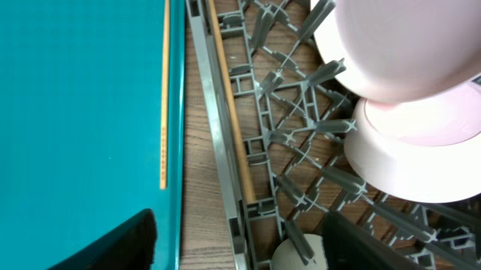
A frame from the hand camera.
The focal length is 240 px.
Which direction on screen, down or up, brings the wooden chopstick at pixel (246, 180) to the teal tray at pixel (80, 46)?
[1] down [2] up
2
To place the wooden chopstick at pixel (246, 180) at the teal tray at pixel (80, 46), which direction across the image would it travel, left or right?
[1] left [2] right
1
